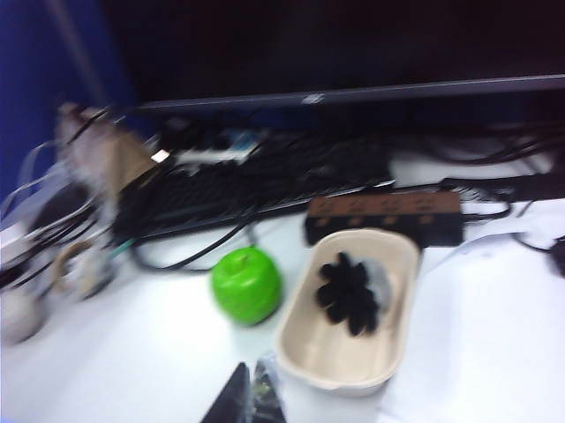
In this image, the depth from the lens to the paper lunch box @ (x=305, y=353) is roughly 40 cm.
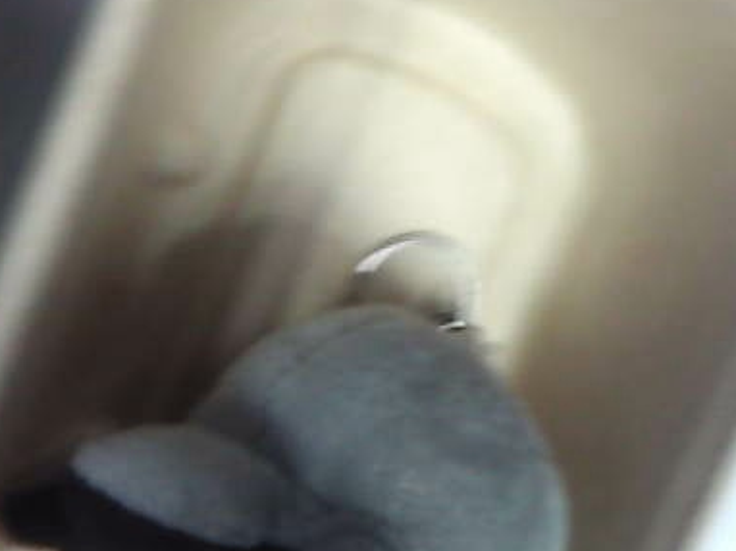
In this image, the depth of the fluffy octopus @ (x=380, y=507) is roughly 11 cm.
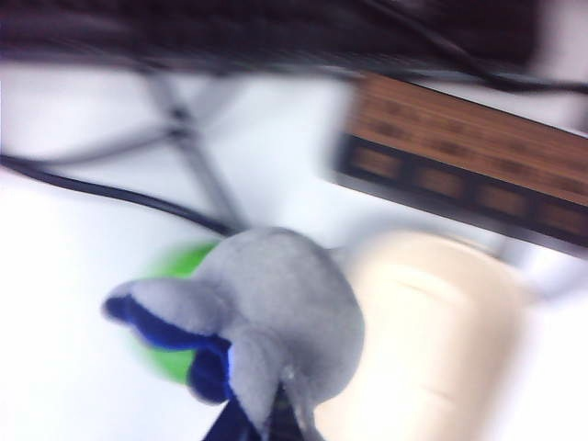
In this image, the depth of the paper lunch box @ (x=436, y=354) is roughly 28 cm.
